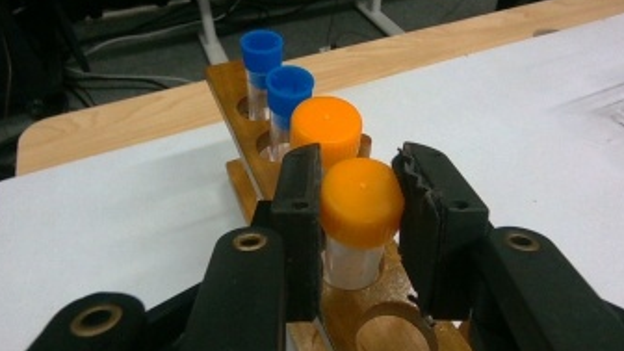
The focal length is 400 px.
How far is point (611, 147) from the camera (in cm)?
30.0
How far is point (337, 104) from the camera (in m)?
0.106
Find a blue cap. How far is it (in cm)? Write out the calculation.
Position in the image: (260, 41)
Edges: (242, 51), (281, 51)
Size in the image = 281 - 242 = 39 px
True size ≈ 1.5 cm
Depth = focal length × true size / size in the image = 400 × 1.5 / 39 = 15.4 cm
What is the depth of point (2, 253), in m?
0.239
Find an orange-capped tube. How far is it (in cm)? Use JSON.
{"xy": [363, 203], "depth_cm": 8.5}
